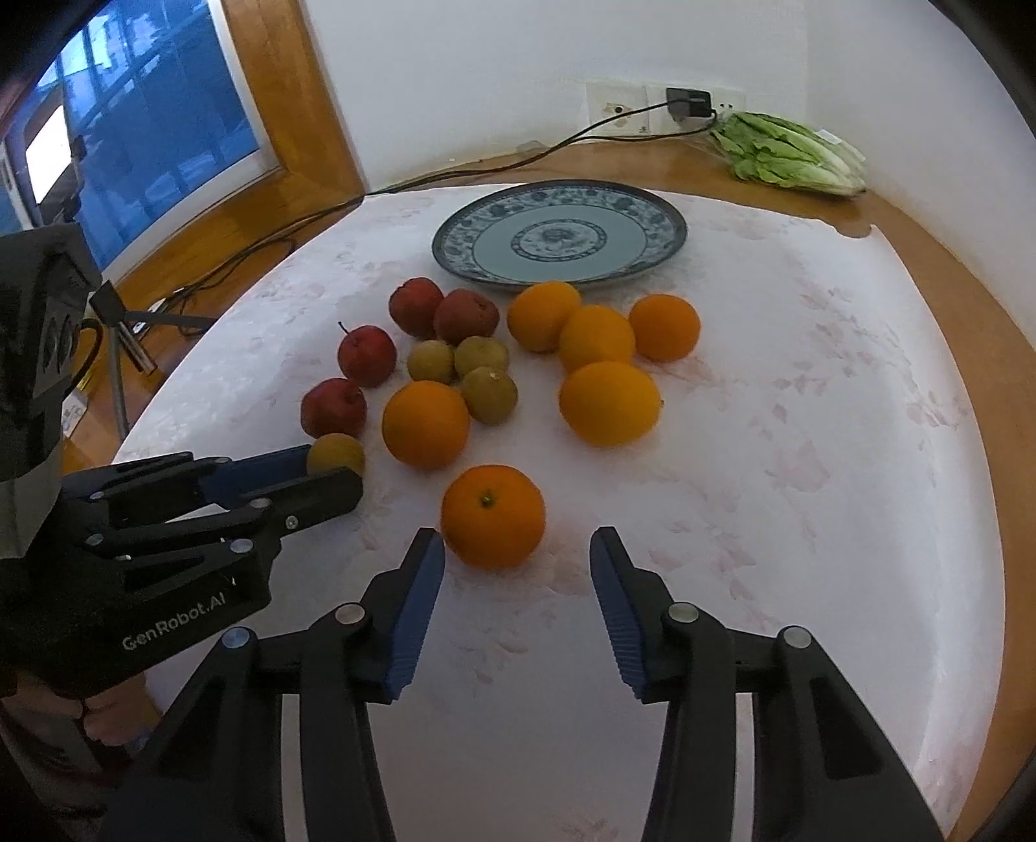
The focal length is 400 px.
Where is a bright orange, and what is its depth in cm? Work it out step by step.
Position in the image: (494, 513)
Opposite edges: (441, 517), (545, 517)
Span in pixels = 545 - 441 = 104 px
Physical span ~ 3.3 cm
Distance from the camera = focal length * physical span / span in pixels = 400 * 3.3 / 104 = 12.7 cm
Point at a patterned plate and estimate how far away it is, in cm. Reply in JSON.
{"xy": [574, 229], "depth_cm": 26.1}
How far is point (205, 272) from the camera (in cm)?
45.2
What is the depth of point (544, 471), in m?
0.159
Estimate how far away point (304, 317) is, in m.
0.263
